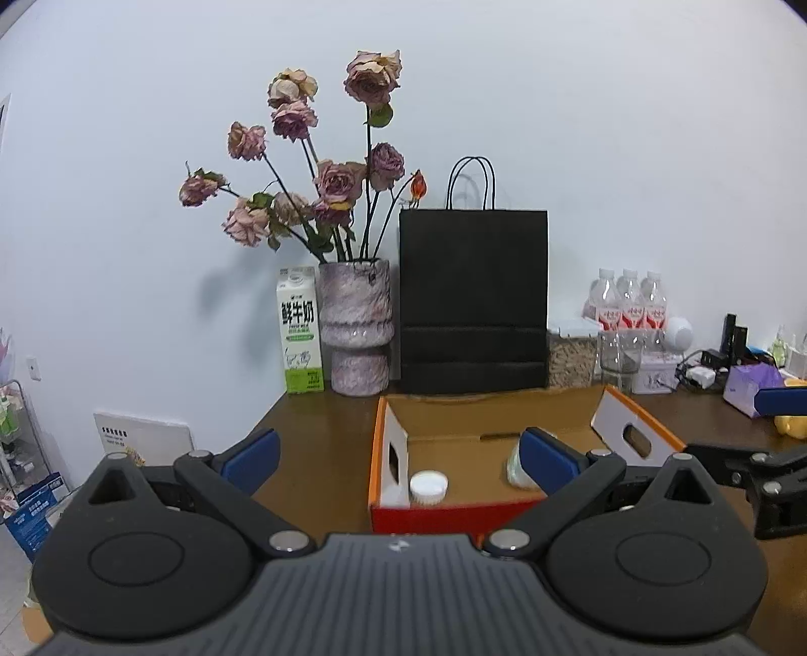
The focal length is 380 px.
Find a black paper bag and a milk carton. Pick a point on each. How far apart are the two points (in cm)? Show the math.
Black paper bag: at (472, 267), depth ≈ 61.7 cm
Milk carton: at (298, 315), depth ≈ 66.9 cm
Difference across the image ≈ 31.6 cm
Depth difference = 66.9 − 61.7 = 5.2 cm
Total distance = √(difference across the image² + depth difference²) = √(31.6² + 5.2²) = 32.0 cm
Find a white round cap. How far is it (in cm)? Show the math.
Location: (427, 486)
Edges: (409, 487), (447, 487)
Span in pixels = 447 − 409 = 38 px
Real span ≈ 4.1 cm
Distance = focal length × real span ÷ span in pixels = 380 × 4.1 ÷ 38 = 41.0 cm
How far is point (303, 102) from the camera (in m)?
0.446
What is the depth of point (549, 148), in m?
0.645
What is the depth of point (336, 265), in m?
0.615
